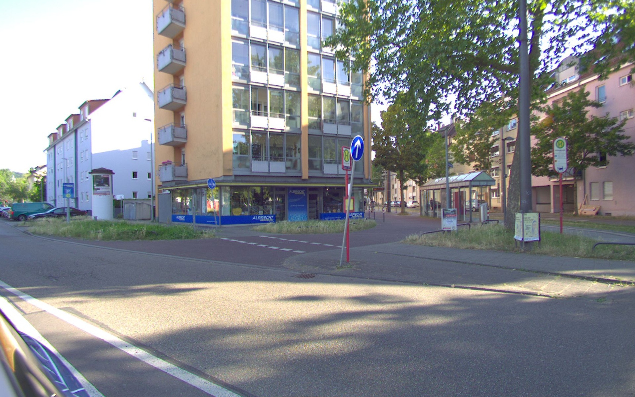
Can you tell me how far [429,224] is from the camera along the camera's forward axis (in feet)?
66.8

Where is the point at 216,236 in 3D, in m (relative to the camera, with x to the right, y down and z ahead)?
(-4.70, 1.85, 16.11)

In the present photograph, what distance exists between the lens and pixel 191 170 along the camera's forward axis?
23678mm

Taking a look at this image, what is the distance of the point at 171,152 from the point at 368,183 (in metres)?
15.5

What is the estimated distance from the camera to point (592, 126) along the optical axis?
25412 millimetres

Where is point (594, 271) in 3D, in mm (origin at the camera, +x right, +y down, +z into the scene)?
(6193, 1586, 7244)

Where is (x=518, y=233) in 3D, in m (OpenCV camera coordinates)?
(6.69, 1.12, 10.72)

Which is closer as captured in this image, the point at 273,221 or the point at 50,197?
the point at 273,221

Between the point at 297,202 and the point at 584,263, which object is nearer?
the point at 584,263

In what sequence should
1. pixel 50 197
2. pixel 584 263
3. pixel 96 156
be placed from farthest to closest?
1. pixel 50 197
2. pixel 96 156
3. pixel 584 263

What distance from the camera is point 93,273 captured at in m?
7.76

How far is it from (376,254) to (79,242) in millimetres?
13328

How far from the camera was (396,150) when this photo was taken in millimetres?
31917

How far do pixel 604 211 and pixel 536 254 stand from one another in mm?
26501

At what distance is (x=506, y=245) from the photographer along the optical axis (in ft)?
35.4

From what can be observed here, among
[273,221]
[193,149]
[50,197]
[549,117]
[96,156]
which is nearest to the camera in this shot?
[273,221]

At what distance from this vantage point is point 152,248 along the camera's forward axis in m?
12.1

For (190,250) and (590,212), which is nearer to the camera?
(190,250)

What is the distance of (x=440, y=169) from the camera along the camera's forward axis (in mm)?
55652

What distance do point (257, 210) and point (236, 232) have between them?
5.82m

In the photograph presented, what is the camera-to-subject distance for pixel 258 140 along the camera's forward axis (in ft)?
72.9

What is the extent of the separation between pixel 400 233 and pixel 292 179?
849 centimetres

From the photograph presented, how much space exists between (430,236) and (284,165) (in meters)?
10.8
